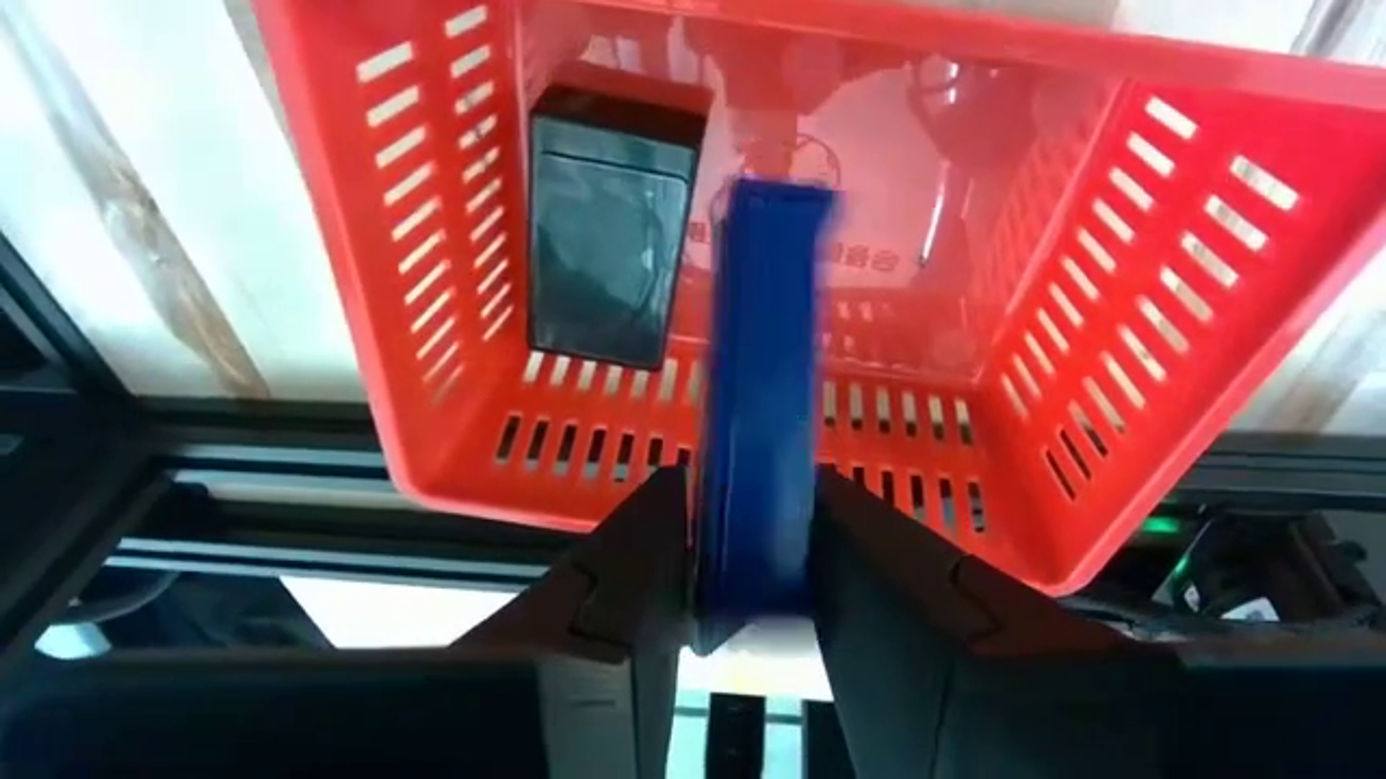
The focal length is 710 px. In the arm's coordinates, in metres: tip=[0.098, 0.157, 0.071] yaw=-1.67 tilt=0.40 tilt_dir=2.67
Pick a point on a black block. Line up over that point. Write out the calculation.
Black block: at (607, 239)
Where the gripper would land: (760, 506)
Error right in the image ~ -0.038 m
Error up in the image ~ 0.009 m
Image right, in the arm's axes = (cos(yaw), sin(yaw)) = (cos(-1.67), sin(-1.67)) = (-0.099, -0.995)
Image up, in the arm's axes = (-sin(yaw), cos(yaw)) = (0.995, -0.099)
Move = error right * image right + error up * image up = -0.038 * (-0.099, -0.995) + 0.009 * (0.995, -0.099) = (0.013, 0.037) m
New position = tip + move = (0.098, 0.157) + (0.013, 0.037) = (0.111, 0.194) m
Length of the move = sqrt(0.013**2 + 0.037**2) = 0.039 m
Lined up before moving (within 0.02 m)? 0.039 >= 0.02, so no
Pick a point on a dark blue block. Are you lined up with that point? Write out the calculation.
Dark blue block: at (765, 368)
Where the gripper would land: (760, 506)
Error right in the image ~ -0.001 m
Error up in the image ~ 0.029 m
Image right, in the arm's axes = (cos(yaw), sin(yaw)) = (cos(-1.67), sin(-1.67)) = (-0.099, -0.995)
Image up, in the arm's axes = (-sin(yaw), cos(yaw)) = (0.995, -0.099)
Move = error right * image right + error up * image up = -0.001 * (-0.099, -0.995) + 0.029 * (0.995, -0.099) = (0.029, -0.002) m
New position = tip + move = (0.098, 0.157) + (0.029, -0.002) = (0.127, 0.155) m
Length of the move = sqrt(0.029**2 + (-0.002)**2) = 0.029 m
Lined up (within 0.02 m)? 0.029 >= 0.02, so no
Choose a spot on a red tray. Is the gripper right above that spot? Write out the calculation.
Red tray: at (434, 282)
Where the gripper would land: (760, 506)
Error right in the image ~ -0.070 m
Error up in the image ~ 0.007 m
Image right, in the arm's axes = (cos(yaw), sin(yaw)) = (cos(-1.67), sin(-1.67)) = (-0.099, -0.995)
Image up, in the arm's axes = (-sin(yaw), cos(yaw)) = (0.995, -0.099)
Move = error right * image right + error up * image up = -0.070 * (-0.099, -0.995) + 0.007 * (0.995, -0.099) = (0.014, 0.069) m
New position = tip + move = (0.098, 0.157) + (0.014, 0.069) = (0.112, 0.226) m
Length of the move = sqrt(0.014**2 + 0.069**2) = 0.070 m
Lined up (within 0.02 m)? 0.070 >= 0.02, so no
